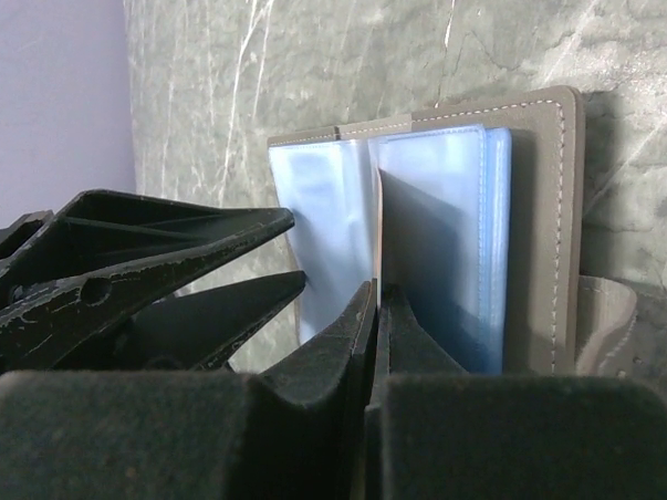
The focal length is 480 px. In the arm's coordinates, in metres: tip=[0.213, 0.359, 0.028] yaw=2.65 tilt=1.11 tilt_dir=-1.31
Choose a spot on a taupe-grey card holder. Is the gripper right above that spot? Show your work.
Taupe-grey card holder: at (540, 113)
Going straight down, the gripper lands at: (425, 283)
Error right in the image ≈ 0.047 m
Error up in the image ≈ 0.051 m
Image right, in the arm's axes = (cos(yaw), sin(yaw)) = (cos(2.65), sin(2.65)) = (-0.882, 0.472)
Image up, in the arm's axes = (-sin(yaw), cos(yaw)) = (-0.472, -0.882)
Move = error right × image right + error up × image up = 0.047 × (-0.882, 0.472) + 0.051 × (-0.472, -0.882) = (-0.066, -0.023) m
New position = tip + move = (0.213, 0.359) + (-0.066, -0.023) = (0.147, 0.336) m
Length of the move = √((-0.066)² + (-0.023)²) = 0.070 m
Lined up (within 0.02 m)? 0.070 ≥ 0.02, so no
